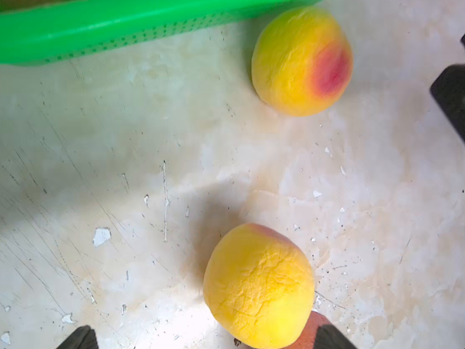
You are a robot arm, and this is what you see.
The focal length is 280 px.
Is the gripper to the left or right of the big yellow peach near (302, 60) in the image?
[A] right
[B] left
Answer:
[B] left
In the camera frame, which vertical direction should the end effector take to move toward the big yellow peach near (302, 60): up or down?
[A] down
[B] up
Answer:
[B] up
